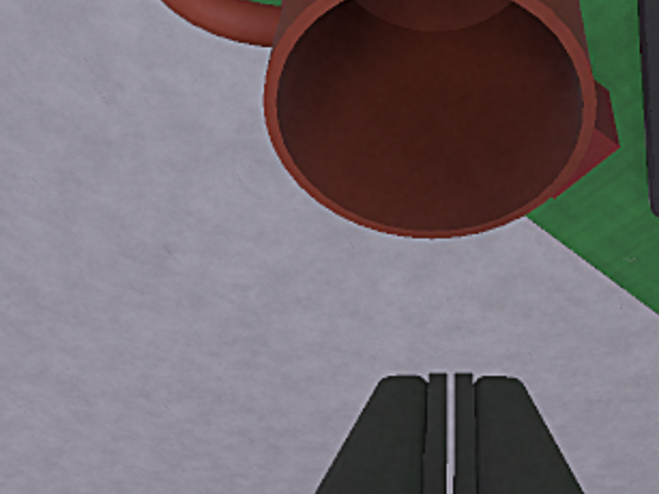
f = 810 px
Is the spot at pixel (56, 278) more remote from the camera than the mug at (406, 59)? (yes/no) Answer: Yes
Which one's further back, the spot at pixel (140, 121) or the spot at pixel (277, 357)? Answer: spot at pixel (277, 357)
Would you say the spot at pixel (335, 273) is behind the spot at pixel (423, 157), depth-wise, from the camera's view? (yes/no) Answer: Yes
